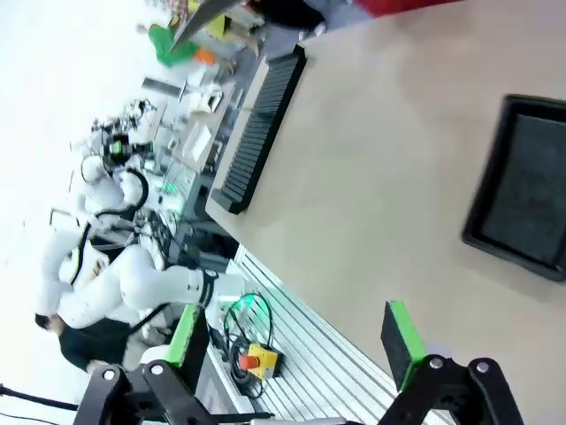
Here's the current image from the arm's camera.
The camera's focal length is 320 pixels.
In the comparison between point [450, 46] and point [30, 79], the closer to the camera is point [450, 46].
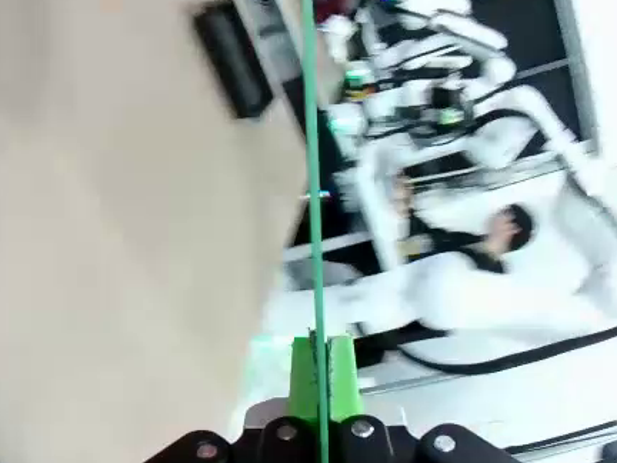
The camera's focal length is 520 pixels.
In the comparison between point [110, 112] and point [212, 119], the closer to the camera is point [110, 112].
